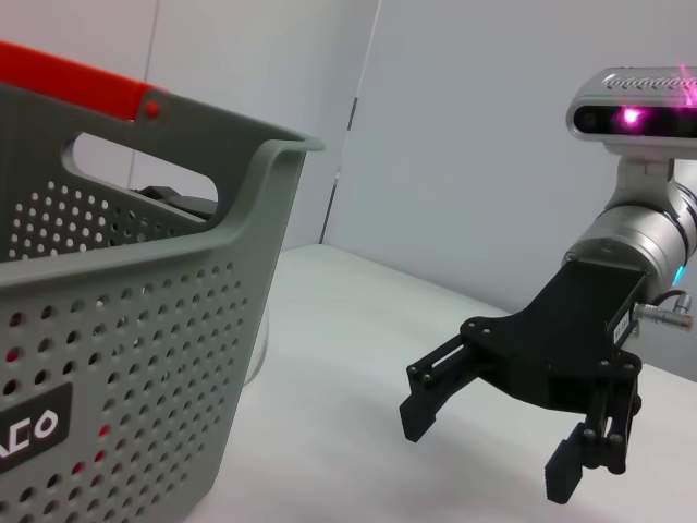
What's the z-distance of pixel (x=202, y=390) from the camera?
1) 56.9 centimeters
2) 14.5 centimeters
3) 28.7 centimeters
3
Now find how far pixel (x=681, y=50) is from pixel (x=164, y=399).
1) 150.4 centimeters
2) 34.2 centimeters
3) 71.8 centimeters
3
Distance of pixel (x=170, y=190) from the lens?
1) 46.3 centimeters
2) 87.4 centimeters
1
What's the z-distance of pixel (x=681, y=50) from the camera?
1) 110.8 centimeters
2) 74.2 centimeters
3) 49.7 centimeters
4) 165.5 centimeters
2
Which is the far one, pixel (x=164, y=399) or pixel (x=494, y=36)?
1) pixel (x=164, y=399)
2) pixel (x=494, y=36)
2
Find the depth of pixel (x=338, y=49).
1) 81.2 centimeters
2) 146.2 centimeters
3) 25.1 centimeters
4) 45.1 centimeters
1
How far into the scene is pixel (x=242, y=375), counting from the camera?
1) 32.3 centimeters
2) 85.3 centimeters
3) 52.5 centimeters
1
